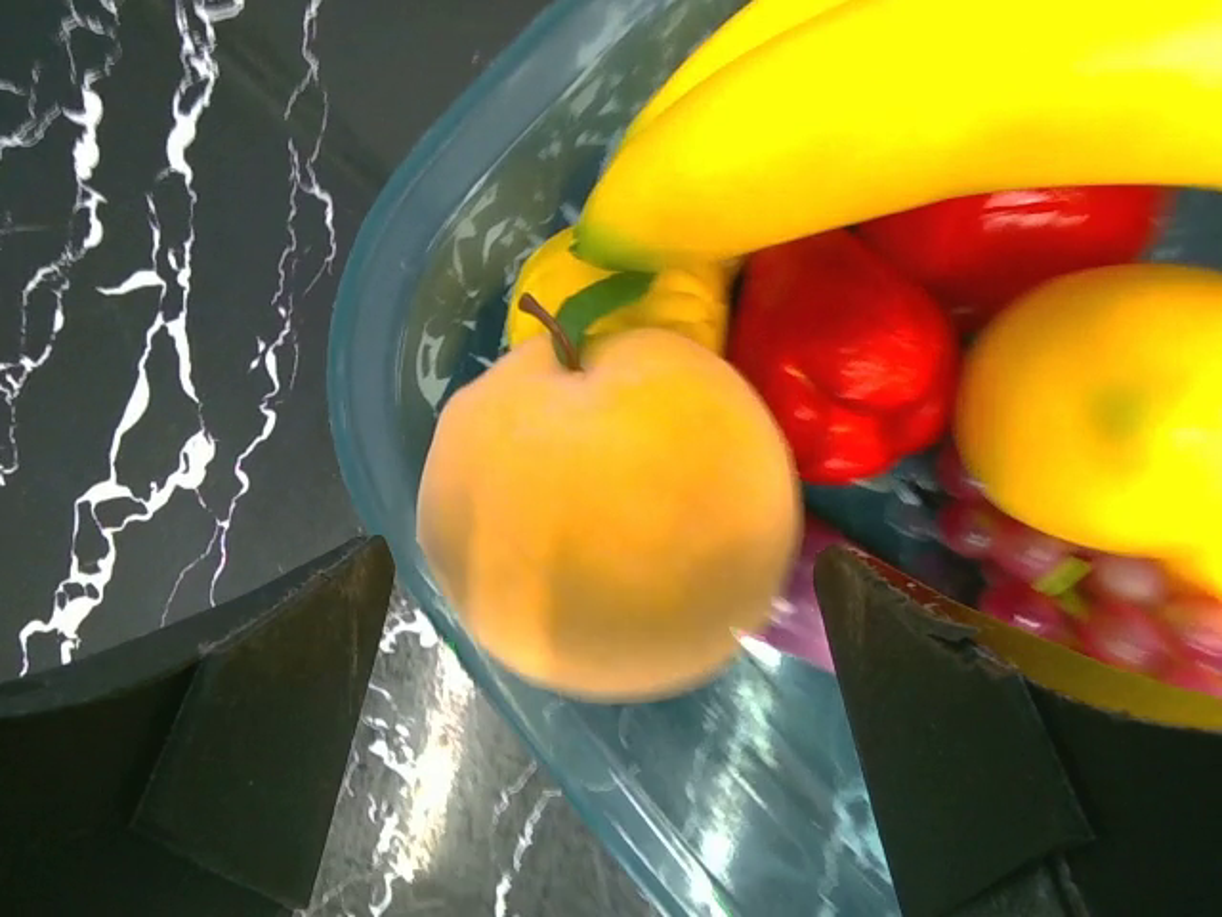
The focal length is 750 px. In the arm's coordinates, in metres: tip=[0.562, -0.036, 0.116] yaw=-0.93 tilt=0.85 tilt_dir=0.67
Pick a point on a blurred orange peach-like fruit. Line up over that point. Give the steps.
Blurred orange peach-like fruit: pixel (608, 505)
Going straight down, the gripper lands at: (604, 562)
Gap right in the image ≈ 0.002 m
Gap up in the image ≈ 0.012 m
Image right, in the arm's axes = (cos(yaw), sin(yaw)) = (cos(-0.93), sin(-0.93)) = (0.598, -0.802)
Image up, in the arm's axes = (-sin(yaw), cos(yaw)) = (0.802, 0.598)
Move = gap right * image right + gap up * image up = 0.002 * (0.598, -0.802) + 0.012 * (0.802, 0.598) = (0.011, 0.006) m
Goal = tip + move = (0.562, -0.036) + (0.011, 0.006) = (0.573, -0.030) m
Length of the move = sqrt(0.011^2 + 0.006^2) = 0.013 m
Lined up before moving (within 0.02 m)? 0.013 < 0.02, so yes
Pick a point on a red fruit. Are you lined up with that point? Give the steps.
Red fruit: pixel (841, 352)
Going straight down, the gripper lands at: (604, 562)
Gap right in the image ≈ 0.055 m
Gap up in the image ≈ 0.047 m
Image right, in the arm's axes = (cos(yaw), sin(yaw)) = (cos(-0.93), sin(-0.93)) = (0.598, -0.802)
Image up, in the arm's axes = (-sin(yaw), cos(yaw)) = (0.802, 0.598)
Move = gap right * image right + gap up * image up = 0.055 * (0.598, -0.802) + 0.047 * (0.802, 0.598) = (0.071, -0.016) m
Goal = tip + move = (0.562, -0.036) + (0.071, -0.016) = (0.633, -0.052) m
Length of the move = sqrt(0.071^2 + (-0.016)^2) = 0.073 m
Lined up (within 0.02 m)? 0.073 >= 0.02, so no
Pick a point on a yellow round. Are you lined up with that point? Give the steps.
Yellow round: pixel (1098, 409)
Going straight down, the gripper lands at: (604, 562)
Gap right in the image ≈ 0.095 m
Gap up in the image ≈ 0.032 m
Image right, in the arm's axes = (cos(yaw), sin(yaw)) = (cos(-0.93), sin(-0.93)) = (0.598, -0.802)
Image up, in the arm's axes = (-sin(yaw), cos(yaw)) = (0.802, 0.598)
Move = gap right * image right + gap up * image up = 0.095 * (0.598, -0.802) + 0.032 * (0.802, 0.598) = (0.082, -0.057) m
Goal = tip + move = (0.562, -0.036) + (0.082, -0.057) = (0.644, -0.093) m
Length of the move = sqrt(0.082^2 + (-0.057)^2) = 0.100 m
Lined up (within 0.02 m)? 0.100 >= 0.02, so no
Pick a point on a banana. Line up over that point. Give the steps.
Banana: pixel (898, 106)
Going straight down, the gripper lands at: (604, 562)
Gap right in the image ≈ 0.047 m
Gap up in the image ≈ 0.078 m
Image right, in the arm's axes = (cos(yaw), sin(yaw)) = (cos(-0.93), sin(-0.93)) = (0.598, -0.802)
Image up, in the arm's axes = (-sin(yaw), cos(yaw)) = (0.802, 0.598)
Move = gap right * image right + gap up * image up = 0.047 * (0.598, -0.802) + 0.078 * (0.802, 0.598) = (0.091, 0.009) m
Goal = tip + move = (0.562, -0.036) + (0.091, 0.009) = (0.653, -0.027) m
Length of the move = sqrt(0.091^2 + 0.009^2) = 0.091 m
Lined up before moving (within 0.02 m)? 0.091 >= 0.02, so no
